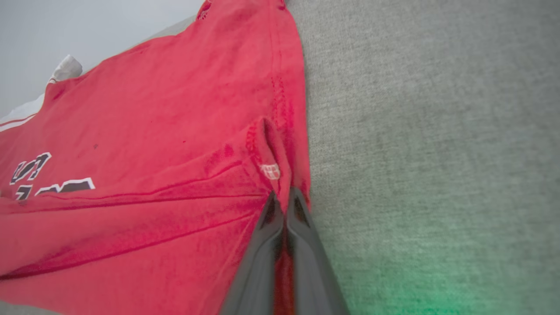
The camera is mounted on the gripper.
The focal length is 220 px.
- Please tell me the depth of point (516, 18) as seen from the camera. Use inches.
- 3.7 inches
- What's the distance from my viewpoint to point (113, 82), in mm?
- 189 millimetres
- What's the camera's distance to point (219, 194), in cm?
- 10.4 centimetres
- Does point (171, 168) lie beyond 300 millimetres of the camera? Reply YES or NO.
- NO
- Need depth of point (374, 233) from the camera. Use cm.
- 8.0 centimetres
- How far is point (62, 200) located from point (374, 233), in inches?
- 7.9 inches
